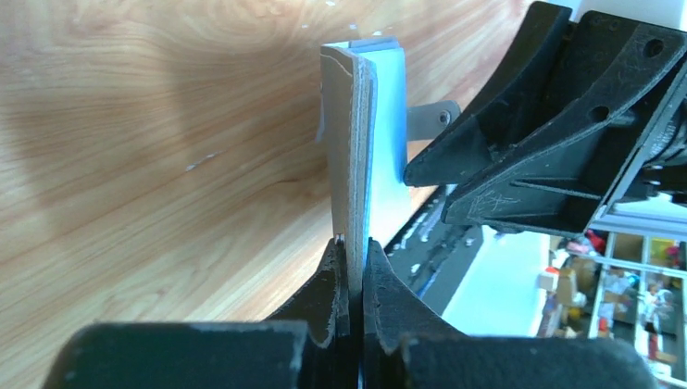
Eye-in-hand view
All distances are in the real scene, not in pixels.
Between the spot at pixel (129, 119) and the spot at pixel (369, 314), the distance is 10.9 centimeters.
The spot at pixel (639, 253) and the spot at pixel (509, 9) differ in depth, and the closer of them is the spot at pixel (509, 9).
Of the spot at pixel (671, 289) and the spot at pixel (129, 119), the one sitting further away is the spot at pixel (671, 289).
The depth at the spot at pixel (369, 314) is 8.0 centimeters.
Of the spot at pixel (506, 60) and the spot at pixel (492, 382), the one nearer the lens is the spot at pixel (492, 382).
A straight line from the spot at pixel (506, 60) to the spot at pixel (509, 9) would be 29.1 centimeters long.
